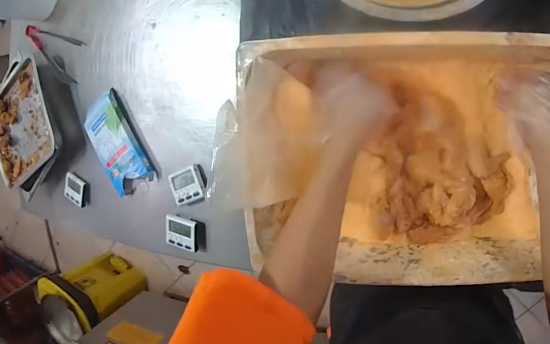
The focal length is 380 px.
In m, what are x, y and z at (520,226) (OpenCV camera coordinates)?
(0.379, 0.100, 0.497)

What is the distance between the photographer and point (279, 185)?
533 mm

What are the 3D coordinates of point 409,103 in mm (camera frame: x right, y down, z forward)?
(200, -102, 528)

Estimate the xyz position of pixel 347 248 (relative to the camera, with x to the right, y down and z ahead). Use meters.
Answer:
(0.106, 0.118, 0.558)

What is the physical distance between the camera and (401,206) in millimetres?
533

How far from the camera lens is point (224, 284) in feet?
1.237

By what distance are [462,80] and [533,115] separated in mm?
155

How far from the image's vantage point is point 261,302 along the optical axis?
36.7cm

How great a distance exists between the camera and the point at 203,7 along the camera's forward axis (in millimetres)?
652

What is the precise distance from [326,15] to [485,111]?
0.300 meters

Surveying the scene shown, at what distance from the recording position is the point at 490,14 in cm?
48.1

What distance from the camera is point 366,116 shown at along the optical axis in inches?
17.17

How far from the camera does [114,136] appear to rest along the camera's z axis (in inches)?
29.51

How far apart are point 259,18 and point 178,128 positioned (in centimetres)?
26.3

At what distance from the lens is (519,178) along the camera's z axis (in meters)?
0.500
